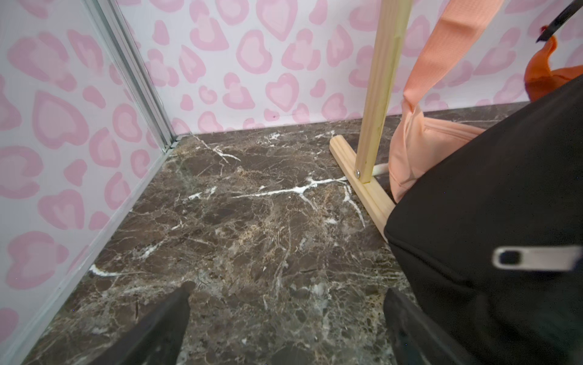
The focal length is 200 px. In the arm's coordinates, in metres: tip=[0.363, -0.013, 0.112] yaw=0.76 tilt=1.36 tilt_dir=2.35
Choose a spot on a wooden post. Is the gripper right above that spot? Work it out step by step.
Wooden post: pixel (371, 117)
Where the gripper would land: (296, 360)
Offset right in the picture ≈ 0.095 m
Offset up in the picture ≈ 0.174 m
Picture right, in the arm's axes = (cos(yaw), sin(yaw)) = (cos(0.76), sin(0.76)) = (0.725, 0.689)
Picture up, in the arm's axes = (-sin(yaw), cos(yaw)) = (-0.689, 0.725)
Move = offset right × picture right + offset up × picture up = 0.095 × (0.725, 0.689) + 0.174 × (-0.689, 0.725) = (-0.051, 0.192) m
Target = tip + move = (0.363, -0.013) + (-0.051, 0.192) = (0.312, 0.179) m
Distance to move = √((-0.051)² + 0.192²) = 0.199 m
Lined up (within 0.02 m)? 0.199 ≥ 0.02, so no
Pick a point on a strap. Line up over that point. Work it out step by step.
Strap: pixel (464, 20)
Where the gripper would land: (296, 360)
Offset right in the picture ≈ 0.138 m
Offset up in the picture ≈ 0.141 m
Picture right, in the arm's axes = (cos(yaw), sin(yaw)) = (cos(0.76), sin(0.76)) = (0.725, 0.689)
Picture up, in the arm's axes = (-sin(yaw), cos(yaw)) = (-0.689, 0.725)
Move = offset right × picture right + offset up × picture up = 0.138 × (0.725, 0.689) + 0.141 × (-0.689, 0.725) = (0.003, 0.197) m
Target = tip + move = (0.363, -0.013) + (0.003, 0.197) = (0.366, 0.184) m
Distance to move = √(0.003² + 0.197²) = 0.197 m
Lined up already (within 0.02 m)? 0.197 ≥ 0.02, so no
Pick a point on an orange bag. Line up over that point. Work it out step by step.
Orange bag: pixel (426, 140)
Where the gripper would land: (296, 360)
Offset right in the picture ≈ 0.150 m
Offset up in the picture ≈ 0.153 m
Picture right, in the arm's axes = (cos(yaw), sin(yaw)) = (cos(0.76), sin(0.76)) = (0.725, 0.689)
Picture up, in the arm's axes = (-sin(yaw), cos(yaw)) = (-0.689, 0.725)
Move = offset right × picture right + offset up × picture up = 0.150 × (0.725, 0.689) + 0.153 × (-0.689, 0.725) = (0.003, 0.214) m
Target = tip + move = (0.363, -0.013) + (0.003, 0.214) = (0.366, 0.201) m
Distance to move = √(0.003² + 0.214²) = 0.214 m
Lined up already (within 0.02 m)? 0.214 ≥ 0.02, so no
